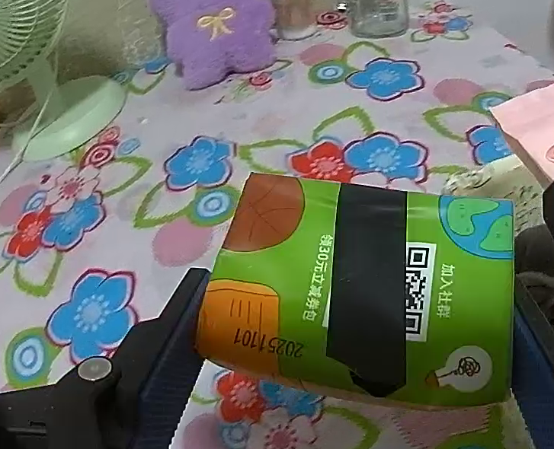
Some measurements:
Query: i need the depth for pixel (493, 327)
Give it in cm. Round it.
Result: ~9 centimetres.
Query: Is pixel (442, 176) in front of pixel (260, 419), as seen from the camera? (yes/no)
Result: No.
Query: For this image, determine the depth of pixel (81, 96). Give it in cm. Round it.
Result: ~57 centimetres.
Query: How far off is pixel (349, 391) from whoever took this picture (cm)? Round it.
Result: ~10 centimetres.
